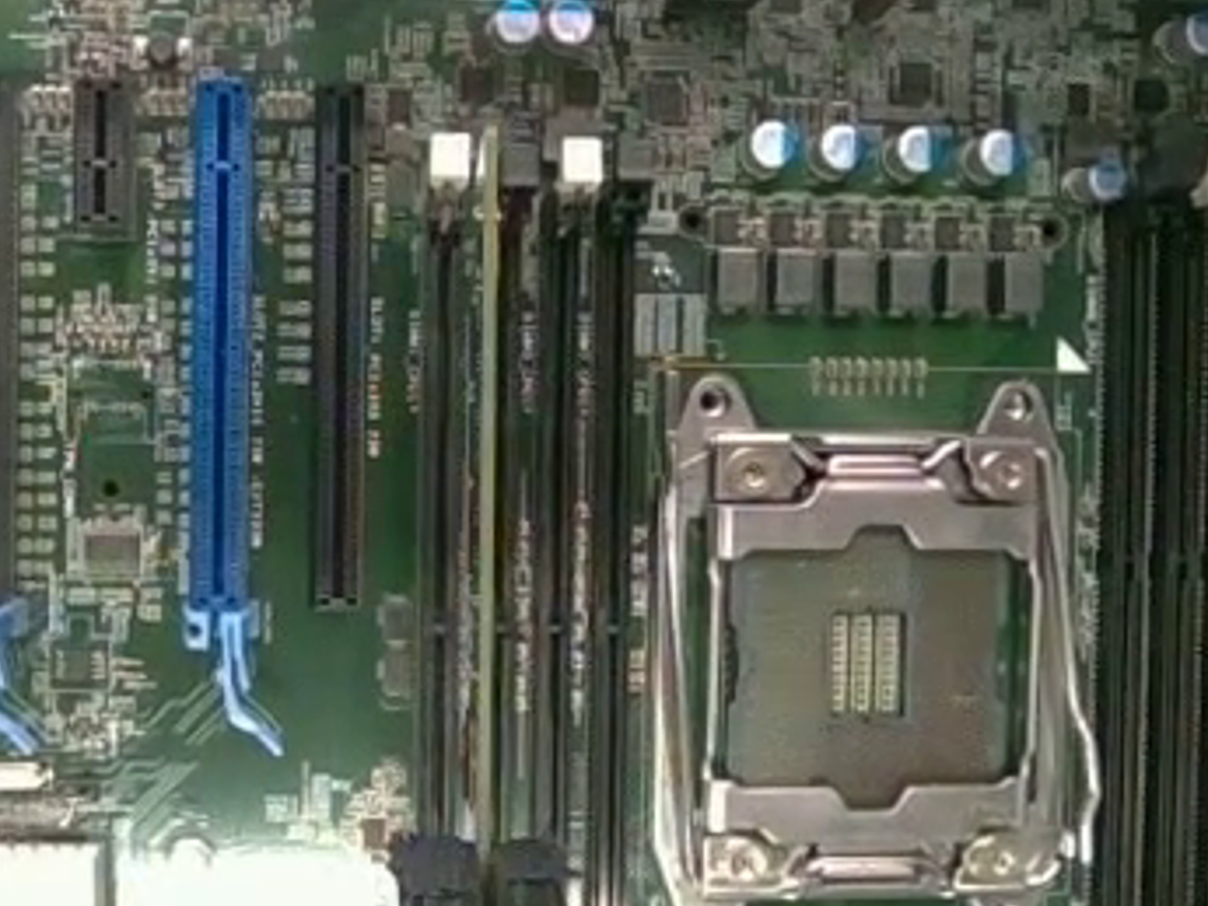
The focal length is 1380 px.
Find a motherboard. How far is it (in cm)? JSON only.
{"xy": [267, 383], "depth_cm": 24.3}
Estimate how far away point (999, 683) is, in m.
0.249
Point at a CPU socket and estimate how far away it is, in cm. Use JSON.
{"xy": [866, 676], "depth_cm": 24.8}
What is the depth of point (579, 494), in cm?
24.6
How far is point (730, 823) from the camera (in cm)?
24.5
